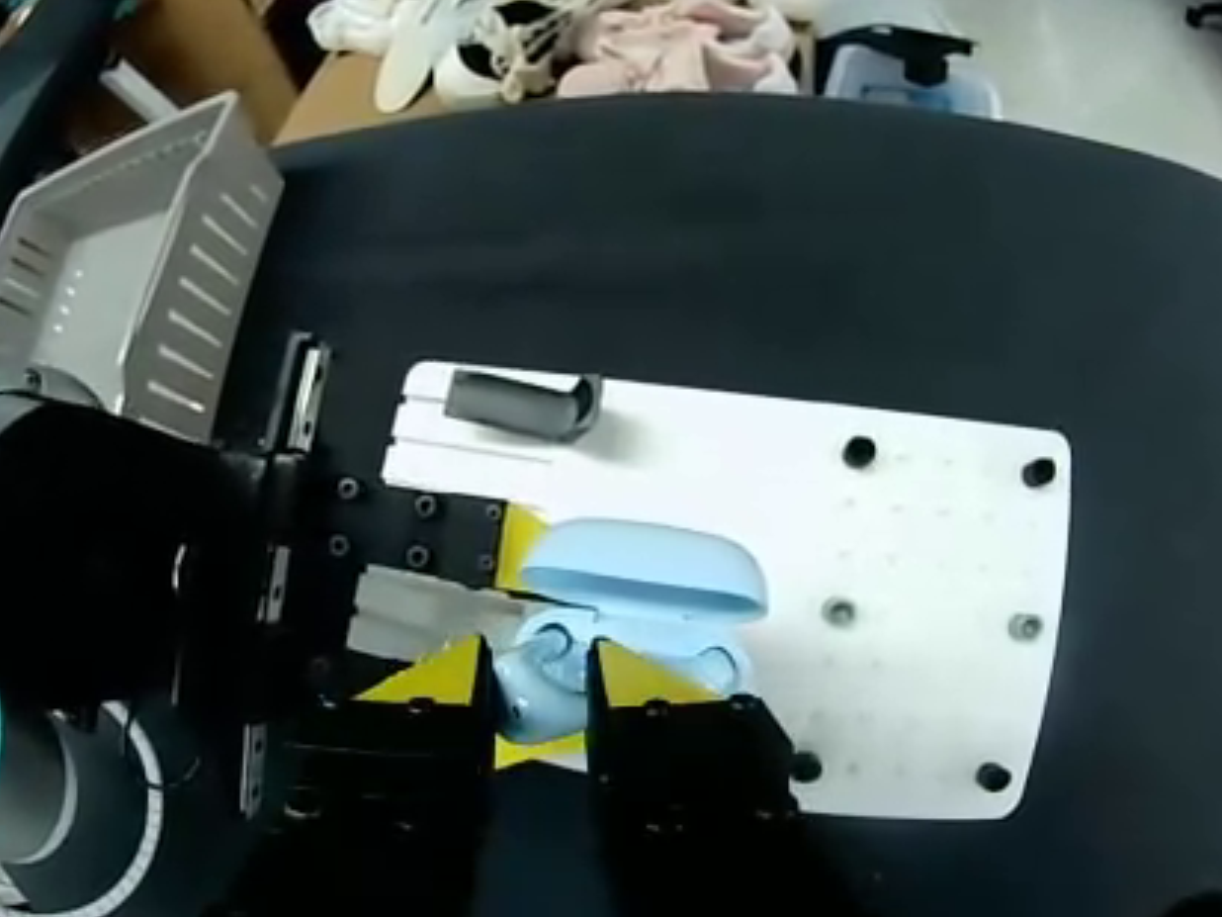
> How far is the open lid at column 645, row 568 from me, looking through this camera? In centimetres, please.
Close to 10.9 centimetres.
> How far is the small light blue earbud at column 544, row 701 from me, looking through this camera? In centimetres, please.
Close to 10.0 centimetres.
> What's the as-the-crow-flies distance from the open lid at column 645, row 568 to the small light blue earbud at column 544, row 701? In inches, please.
Straight line: 1.2 inches.
